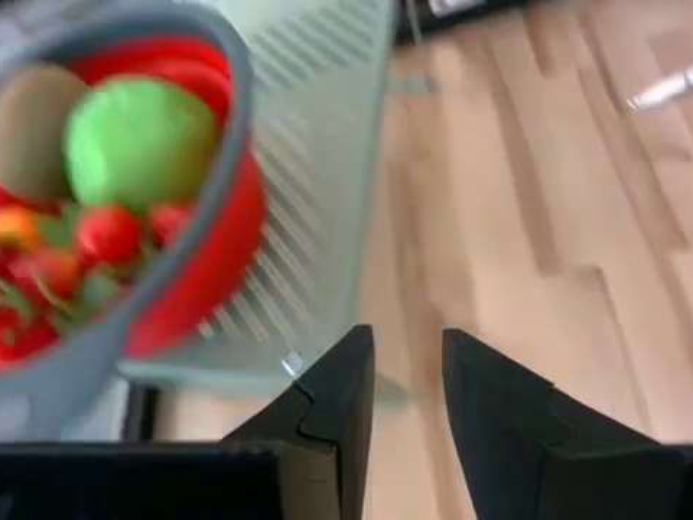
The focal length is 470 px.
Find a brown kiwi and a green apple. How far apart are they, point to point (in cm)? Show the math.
Brown kiwi: pixel (25, 114), depth ≈ 22.9 cm
Green apple: pixel (140, 130), depth ≈ 20.6 cm
Offset across the image ≈ 7.0 cm
Depth offset = 22.9 - 20.6 = 2.3 cm
Straight-line distance = √(offset across the image² + depth offset²) = √(7.0² + 2.3²) = 7.4 cm
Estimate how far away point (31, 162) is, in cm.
22.9
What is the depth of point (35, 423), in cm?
14.8
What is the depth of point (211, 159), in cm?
22.7
